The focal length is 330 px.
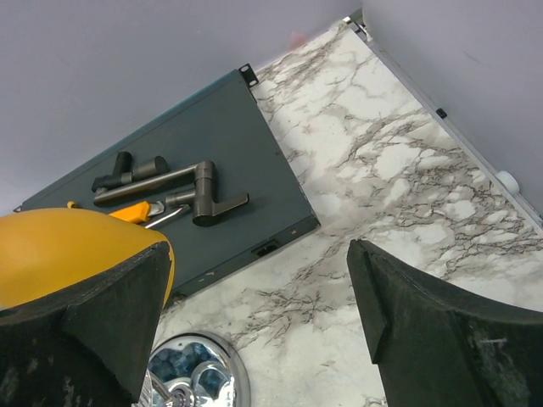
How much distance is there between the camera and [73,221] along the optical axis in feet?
0.650

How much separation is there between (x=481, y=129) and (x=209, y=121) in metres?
0.357

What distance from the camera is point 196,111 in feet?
1.678

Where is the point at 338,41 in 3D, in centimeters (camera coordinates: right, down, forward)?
(10.3, -26.2, 52.7)

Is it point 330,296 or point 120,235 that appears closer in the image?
point 120,235

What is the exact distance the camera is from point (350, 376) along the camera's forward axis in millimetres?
334

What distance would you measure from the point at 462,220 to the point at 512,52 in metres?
0.165

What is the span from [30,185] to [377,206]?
0.595m

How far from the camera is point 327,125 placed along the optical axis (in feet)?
1.538

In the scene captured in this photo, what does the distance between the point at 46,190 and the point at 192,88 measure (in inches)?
12.06

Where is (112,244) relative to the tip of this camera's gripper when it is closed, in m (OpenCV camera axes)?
(-0.093, 0.004, 0.053)

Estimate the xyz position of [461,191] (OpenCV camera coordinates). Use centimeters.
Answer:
(20.9, -1.6, 36.9)

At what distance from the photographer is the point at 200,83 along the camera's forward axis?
550mm

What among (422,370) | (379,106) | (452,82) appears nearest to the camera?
(422,370)

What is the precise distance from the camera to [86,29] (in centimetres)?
43.2

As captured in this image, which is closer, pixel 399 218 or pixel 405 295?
pixel 405 295

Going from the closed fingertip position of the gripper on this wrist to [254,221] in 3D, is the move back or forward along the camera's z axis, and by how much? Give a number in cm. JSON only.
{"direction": "forward", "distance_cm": 24.6}

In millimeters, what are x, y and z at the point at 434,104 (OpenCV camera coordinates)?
(222, -140, 455)

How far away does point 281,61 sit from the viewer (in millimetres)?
555

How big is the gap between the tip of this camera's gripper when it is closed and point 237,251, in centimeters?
24.3

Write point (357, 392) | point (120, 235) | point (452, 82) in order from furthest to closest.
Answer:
point (452, 82) → point (357, 392) → point (120, 235)

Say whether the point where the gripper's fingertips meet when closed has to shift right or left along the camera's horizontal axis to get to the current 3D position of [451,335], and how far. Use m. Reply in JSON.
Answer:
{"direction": "right", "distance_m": 0.042}

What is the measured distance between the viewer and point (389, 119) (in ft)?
1.438

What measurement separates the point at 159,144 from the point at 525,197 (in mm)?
483

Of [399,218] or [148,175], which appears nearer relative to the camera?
[399,218]

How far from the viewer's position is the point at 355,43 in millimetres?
513

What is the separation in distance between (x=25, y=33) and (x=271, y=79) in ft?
1.098
